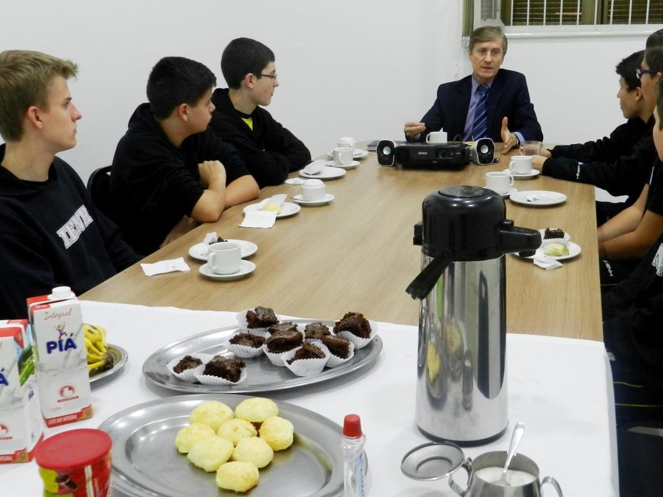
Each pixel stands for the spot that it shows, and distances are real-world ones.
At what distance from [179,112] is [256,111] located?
0.88m

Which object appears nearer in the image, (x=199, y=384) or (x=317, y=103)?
(x=199, y=384)

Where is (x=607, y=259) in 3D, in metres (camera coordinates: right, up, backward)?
(0.94, -0.04, -2.50)

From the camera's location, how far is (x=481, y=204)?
35.5 inches

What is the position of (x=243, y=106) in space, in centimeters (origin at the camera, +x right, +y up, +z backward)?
(-37, 61, -319)

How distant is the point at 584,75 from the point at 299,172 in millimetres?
2375

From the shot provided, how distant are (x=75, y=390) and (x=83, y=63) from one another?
2631 millimetres

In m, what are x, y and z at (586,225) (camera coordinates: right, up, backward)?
(0.75, 0.07, -2.16)

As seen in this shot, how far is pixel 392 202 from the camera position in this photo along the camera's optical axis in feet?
8.11

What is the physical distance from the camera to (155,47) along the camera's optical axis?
3.87 metres

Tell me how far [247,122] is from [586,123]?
240 cm

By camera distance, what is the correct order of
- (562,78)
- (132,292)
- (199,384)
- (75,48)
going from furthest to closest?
(562,78), (75,48), (132,292), (199,384)

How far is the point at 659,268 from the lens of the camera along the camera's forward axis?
1.71 m

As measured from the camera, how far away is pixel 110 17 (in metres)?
3.52

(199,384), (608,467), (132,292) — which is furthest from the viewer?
(132,292)

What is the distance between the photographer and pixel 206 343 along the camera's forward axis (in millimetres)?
1319

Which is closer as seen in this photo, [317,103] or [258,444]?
[258,444]

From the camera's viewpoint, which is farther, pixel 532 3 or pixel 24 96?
pixel 532 3

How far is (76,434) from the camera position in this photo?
0.77 m

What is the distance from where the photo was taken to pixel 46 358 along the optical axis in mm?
1002

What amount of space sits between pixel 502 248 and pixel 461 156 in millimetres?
2098

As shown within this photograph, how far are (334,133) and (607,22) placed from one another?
6.29 feet

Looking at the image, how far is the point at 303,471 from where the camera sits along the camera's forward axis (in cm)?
94
